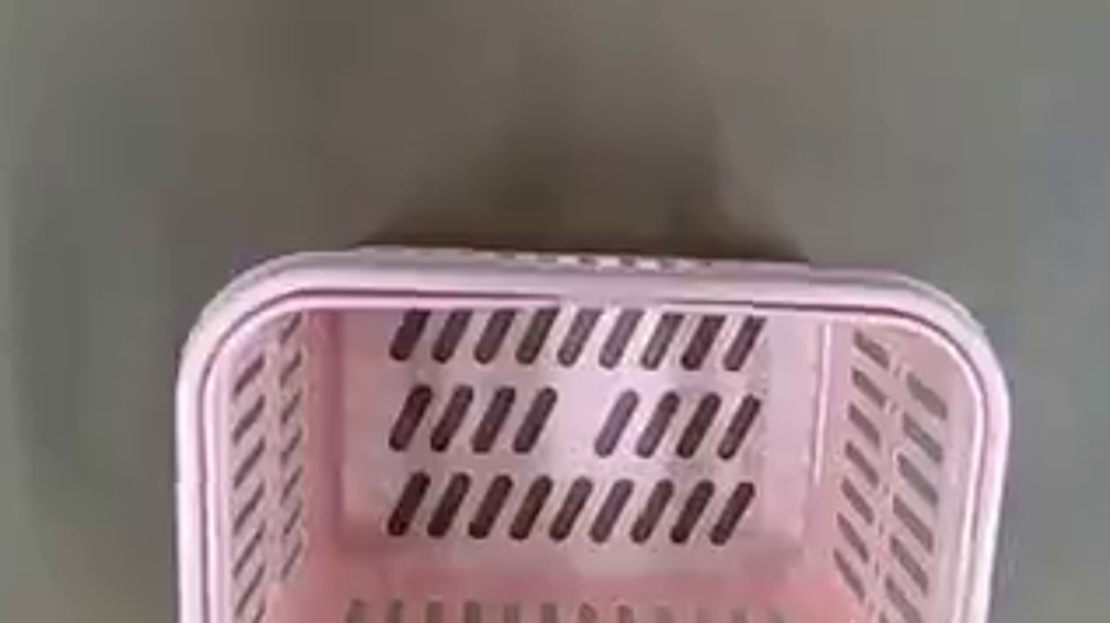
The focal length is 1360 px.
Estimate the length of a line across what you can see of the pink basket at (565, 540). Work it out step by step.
Real size ≈ 27.5 cm
Edge pixels: (180, 532), (988, 552)
Size in pixels = sqrt((988 - 180)^2 + (552 - 532)^2) = 808 px
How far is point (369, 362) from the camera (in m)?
0.59
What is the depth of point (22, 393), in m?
0.59
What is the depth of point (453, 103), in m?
0.57
